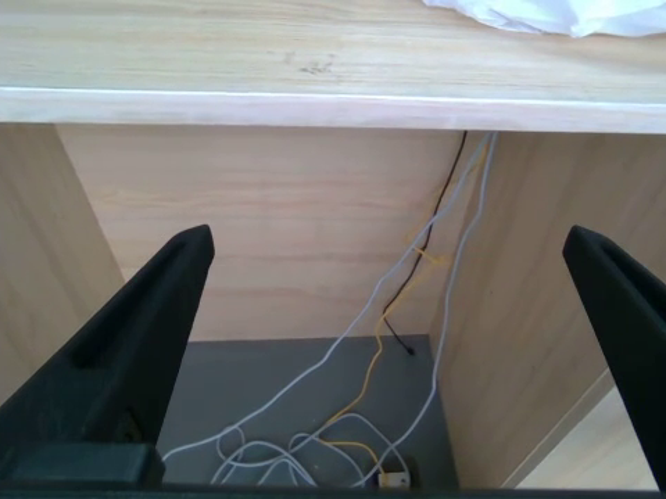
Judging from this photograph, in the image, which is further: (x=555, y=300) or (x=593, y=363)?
(x=555, y=300)

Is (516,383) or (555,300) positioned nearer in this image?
(555,300)

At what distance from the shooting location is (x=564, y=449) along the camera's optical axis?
60.6 centimetres

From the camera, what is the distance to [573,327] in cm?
56.2

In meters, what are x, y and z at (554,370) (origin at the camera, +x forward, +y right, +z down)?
(0.608, 0.301, 0.165)

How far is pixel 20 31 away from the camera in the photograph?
279 millimetres

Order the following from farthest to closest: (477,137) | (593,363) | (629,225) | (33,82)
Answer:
(477,137) > (593,363) > (629,225) > (33,82)

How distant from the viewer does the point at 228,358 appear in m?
1.199

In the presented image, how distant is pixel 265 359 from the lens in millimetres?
1191

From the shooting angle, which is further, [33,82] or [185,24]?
[185,24]

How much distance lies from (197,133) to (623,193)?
0.645 meters

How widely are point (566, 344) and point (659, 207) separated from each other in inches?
8.82

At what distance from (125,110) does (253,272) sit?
2.717 feet

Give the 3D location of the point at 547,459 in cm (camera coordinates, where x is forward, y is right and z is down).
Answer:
(63.5, 30.6, 30.0)

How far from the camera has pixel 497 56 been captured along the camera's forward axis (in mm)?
273

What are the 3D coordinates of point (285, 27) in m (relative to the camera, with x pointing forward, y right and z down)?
(0.302, -0.030, -0.142)

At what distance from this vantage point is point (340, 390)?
3.708 feet

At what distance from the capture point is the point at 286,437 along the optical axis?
106.5 cm

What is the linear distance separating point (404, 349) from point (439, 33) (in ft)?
3.242

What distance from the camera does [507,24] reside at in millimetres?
300

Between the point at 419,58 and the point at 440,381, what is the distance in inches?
38.61

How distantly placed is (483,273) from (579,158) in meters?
0.332

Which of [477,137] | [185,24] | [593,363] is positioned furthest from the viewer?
[477,137]
